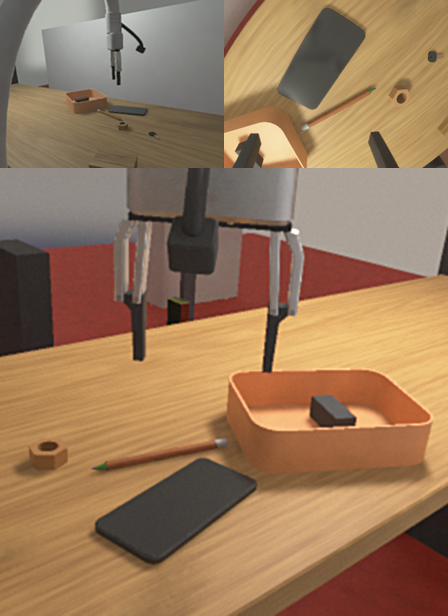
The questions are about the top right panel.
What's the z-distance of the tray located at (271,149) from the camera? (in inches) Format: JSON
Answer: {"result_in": 11.0}
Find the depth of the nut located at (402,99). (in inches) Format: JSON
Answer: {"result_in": 10.5}
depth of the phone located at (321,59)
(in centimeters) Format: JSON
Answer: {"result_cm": 22.4}
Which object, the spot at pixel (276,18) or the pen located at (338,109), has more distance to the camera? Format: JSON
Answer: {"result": "pen located at (338,109)"}
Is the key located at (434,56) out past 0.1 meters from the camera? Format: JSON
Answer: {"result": true}
